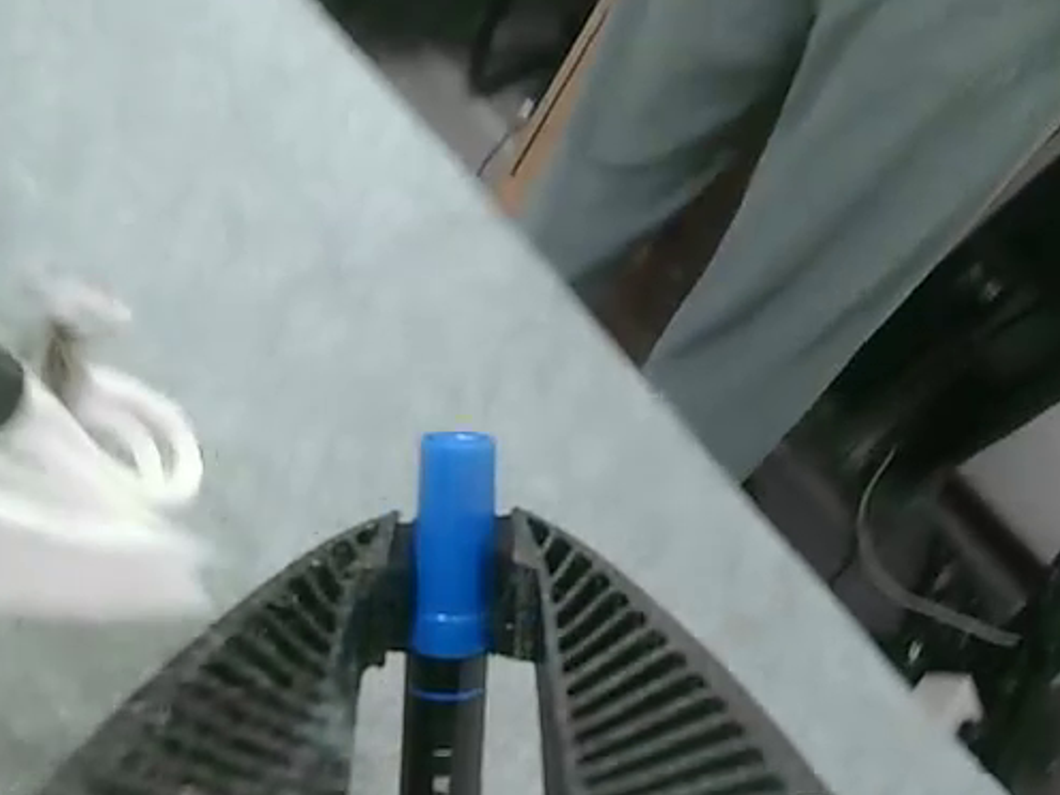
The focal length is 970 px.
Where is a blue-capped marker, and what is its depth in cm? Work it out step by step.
Position in the image: (454, 494)
Endpoints: (406, 669), (485, 673)
Span in pixels = √((485 - 406)² + (673 - 669)²) = 79 px
Real span ≈ 1.1 cm
Depth = focal length × real span / span in pixels = 970 × 1.1 / 79 = 13.5 cm
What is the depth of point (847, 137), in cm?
86.3
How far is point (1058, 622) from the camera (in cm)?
136.4
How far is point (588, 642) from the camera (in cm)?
10.5
